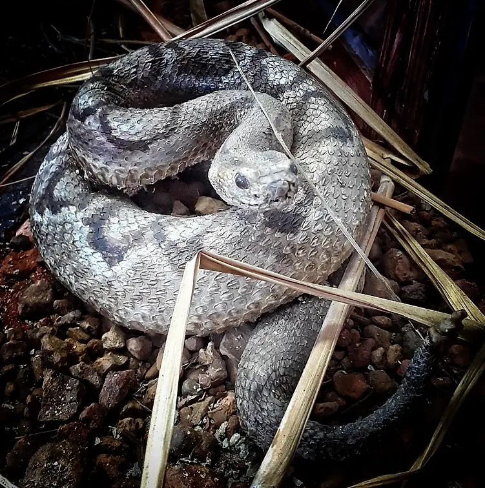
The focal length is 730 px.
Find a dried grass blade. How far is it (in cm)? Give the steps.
Position in the image: (316, 367)
Edge pixels: (267, 485), (391, 181)
Size in the image = sqrt((391 - 267)**2 + (485 - 181)**2) = 328 px
True size ~ 12.7 cm
Depth = focal length * true size / size in the image = 730 * 12.7 / 328 = 28.3 cm
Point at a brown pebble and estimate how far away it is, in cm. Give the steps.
Position in the image: (350, 384)
Edge pixels: (332, 378), (368, 389)
Size in the image = sqrt((368 - 332)**2 + (389 - 378)**2) = 38 px
True size ~ 1.5 cm
Depth = focal length * true size / size in the image = 730 * 1.5 / 38 = 28.8 cm
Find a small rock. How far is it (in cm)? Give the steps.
Position in the image: (60, 397)
Edge pixels: (54, 419), (65, 376)
Size in the image = sqrt((65 - 54)**2 + (419 - 376)**2) = 44 px
True size ~ 1.8 cm
Depth = focal length * true size / size in the image = 730 * 1.8 / 44 = 29.9 cm
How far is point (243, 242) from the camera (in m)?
0.31
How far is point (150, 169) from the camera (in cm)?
34.9
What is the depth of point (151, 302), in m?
0.31
